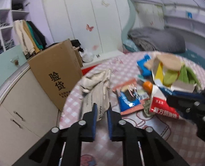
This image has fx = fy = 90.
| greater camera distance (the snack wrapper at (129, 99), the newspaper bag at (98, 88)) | the snack wrapper |
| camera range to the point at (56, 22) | 99.2 centimeters |
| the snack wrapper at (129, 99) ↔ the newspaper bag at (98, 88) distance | 7.4 centimeters |
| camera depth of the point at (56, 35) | 111.0 centimeters |
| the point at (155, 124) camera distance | 13.0 centimeters |
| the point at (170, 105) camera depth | 8.6 centimeters |
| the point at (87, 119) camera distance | 8.4 centimeters |
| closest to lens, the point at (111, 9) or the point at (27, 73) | the point at (27, 73) |
